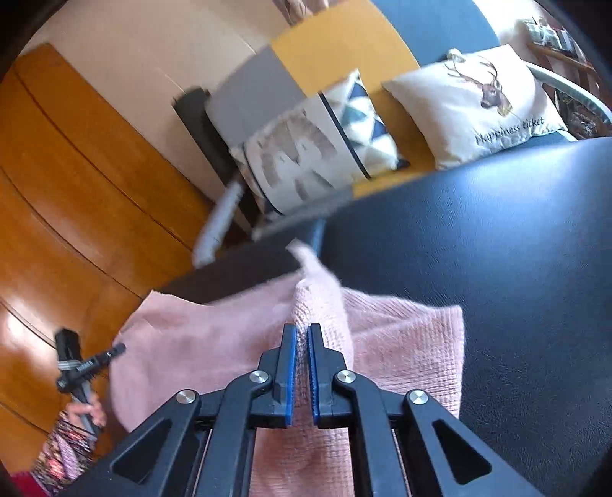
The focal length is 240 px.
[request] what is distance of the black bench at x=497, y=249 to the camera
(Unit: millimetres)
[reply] Roughly 164 mm
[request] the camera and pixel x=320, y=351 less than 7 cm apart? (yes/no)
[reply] No
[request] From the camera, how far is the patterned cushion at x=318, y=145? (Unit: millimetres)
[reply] Roughly 631 mm
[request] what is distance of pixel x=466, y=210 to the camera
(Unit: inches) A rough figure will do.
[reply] Roughly 8 in
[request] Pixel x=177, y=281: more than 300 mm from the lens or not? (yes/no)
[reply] Yes
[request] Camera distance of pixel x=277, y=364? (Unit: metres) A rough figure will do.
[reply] Roughly 0.09 m
